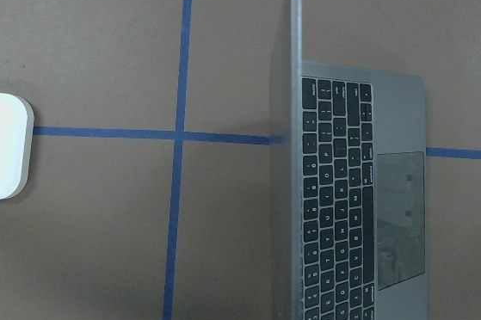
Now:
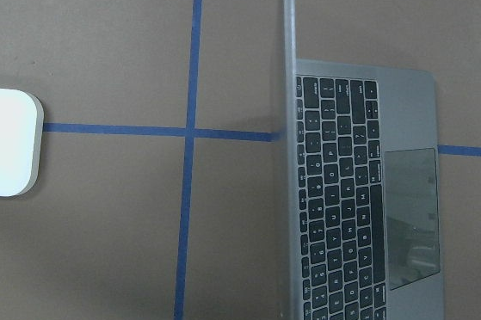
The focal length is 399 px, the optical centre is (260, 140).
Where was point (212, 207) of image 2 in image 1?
[201, 209]
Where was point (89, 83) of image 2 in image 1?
[79, 86]
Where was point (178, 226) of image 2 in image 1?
[167, 228]
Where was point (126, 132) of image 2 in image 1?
[115, 135]
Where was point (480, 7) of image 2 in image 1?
[461, 14]
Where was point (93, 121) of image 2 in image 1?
[83, 125]
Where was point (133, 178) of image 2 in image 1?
[123, 181]
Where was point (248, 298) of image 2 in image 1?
[236, 299]
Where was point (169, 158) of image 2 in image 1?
[159, 161]
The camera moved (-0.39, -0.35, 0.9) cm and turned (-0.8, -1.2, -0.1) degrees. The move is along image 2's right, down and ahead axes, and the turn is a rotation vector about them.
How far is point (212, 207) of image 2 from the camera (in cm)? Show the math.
Match in image 1: (201, 209)
Lens distortion: small
Without the rotation = (201, 209) rotated by (0.8, 1.2, 0.1) degrees = (210, 203)
Disparity in y = 203 - 207 = -4 px, too small to triangulate
Depth ≈ 44.8 cm
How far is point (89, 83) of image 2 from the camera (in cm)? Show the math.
Match in image 1: (79, 86)
Lens distortion: small
Without the rotation = (79, 86) rotated by (0.8, 1.2, 0.1) degrees = (89, 81)
Disparity in y = 81 - 83 = -2 px, too small to triangulate
Depth ≈ 45.6 cm
